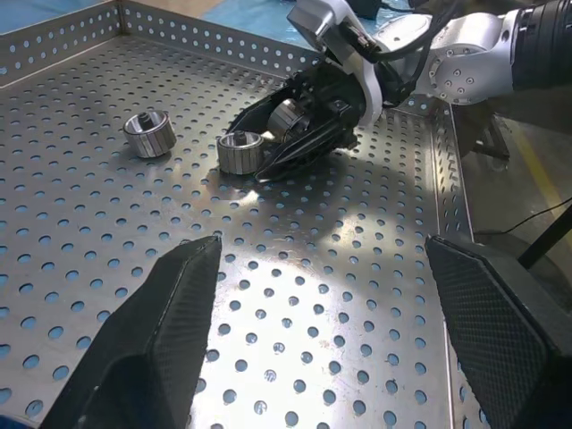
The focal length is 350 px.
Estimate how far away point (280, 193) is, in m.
0.260
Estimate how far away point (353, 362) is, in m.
0.174
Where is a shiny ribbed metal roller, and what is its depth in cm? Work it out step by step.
Location: (241, 154)
Opposite edges: (218, 152), (263, 152)
Apparent span = 263 - 218 = 45 px
Physical span ≈ 3.3 cm
Depth = focal length · physical span / apparent span = 350 · 3.3 / 45 = 25.7 cm
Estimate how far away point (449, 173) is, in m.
0.285
